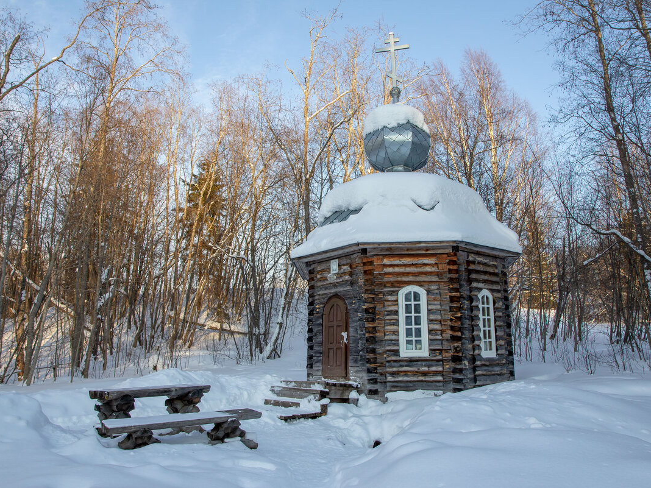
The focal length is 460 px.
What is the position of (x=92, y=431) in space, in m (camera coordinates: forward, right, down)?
(7.00, -3.48, 2.79)

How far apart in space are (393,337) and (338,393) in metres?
1.63

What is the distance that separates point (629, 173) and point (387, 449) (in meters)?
9.96

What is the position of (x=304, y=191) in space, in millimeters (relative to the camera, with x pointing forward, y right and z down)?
(20083, -901, -2268)

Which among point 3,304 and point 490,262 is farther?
point 3,304

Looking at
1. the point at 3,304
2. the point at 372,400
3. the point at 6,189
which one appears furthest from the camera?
the point at 3,304

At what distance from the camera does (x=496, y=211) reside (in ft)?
59.5

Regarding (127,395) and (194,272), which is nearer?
(127,395)

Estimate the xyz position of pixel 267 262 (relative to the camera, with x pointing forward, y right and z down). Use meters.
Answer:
(25.09, -3.10, 0.98)

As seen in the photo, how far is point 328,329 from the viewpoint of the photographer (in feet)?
35.6

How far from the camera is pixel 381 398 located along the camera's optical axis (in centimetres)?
947

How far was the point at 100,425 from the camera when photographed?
7081 mm

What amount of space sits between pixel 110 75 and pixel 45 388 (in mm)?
10593

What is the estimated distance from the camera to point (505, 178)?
19.3m

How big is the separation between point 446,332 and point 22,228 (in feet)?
49.7

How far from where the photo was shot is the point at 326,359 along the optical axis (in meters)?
10.7

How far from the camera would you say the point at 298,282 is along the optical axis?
34.0 metres

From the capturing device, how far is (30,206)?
1490 centimetres

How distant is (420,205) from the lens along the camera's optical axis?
10.3 meters

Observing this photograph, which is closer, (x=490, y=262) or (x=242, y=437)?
(x=242, y=437)

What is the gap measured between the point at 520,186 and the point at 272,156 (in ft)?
36.4

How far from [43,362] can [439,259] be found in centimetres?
1640

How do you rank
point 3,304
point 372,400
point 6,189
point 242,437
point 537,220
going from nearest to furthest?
point 242,437
point 372,400
point 6,189
point 3,304
point 537,220
